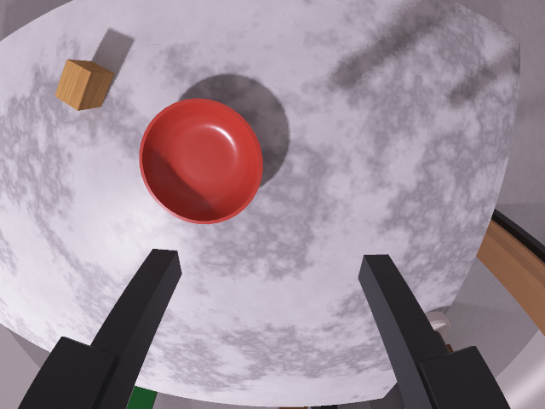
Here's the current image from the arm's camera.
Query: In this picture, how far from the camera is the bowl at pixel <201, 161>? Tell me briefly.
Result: Around 19.5 centimetres.
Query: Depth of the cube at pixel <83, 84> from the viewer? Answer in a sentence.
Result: It's roughly 13.9 centimetres from the lens.
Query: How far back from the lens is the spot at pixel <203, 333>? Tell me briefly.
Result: Maybe 28.9 centimetres.
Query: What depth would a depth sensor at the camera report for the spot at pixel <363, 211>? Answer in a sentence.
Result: The spot at pixel <363, 211> sits about 21.5 centimetres away.
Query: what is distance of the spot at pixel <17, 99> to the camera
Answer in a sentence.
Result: The depth is 16.4 centimetres.
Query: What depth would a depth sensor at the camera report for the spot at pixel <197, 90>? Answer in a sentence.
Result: It's 17.6 centimetres away.
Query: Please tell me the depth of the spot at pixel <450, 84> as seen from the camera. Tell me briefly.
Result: Close to 16.5 centimetres.
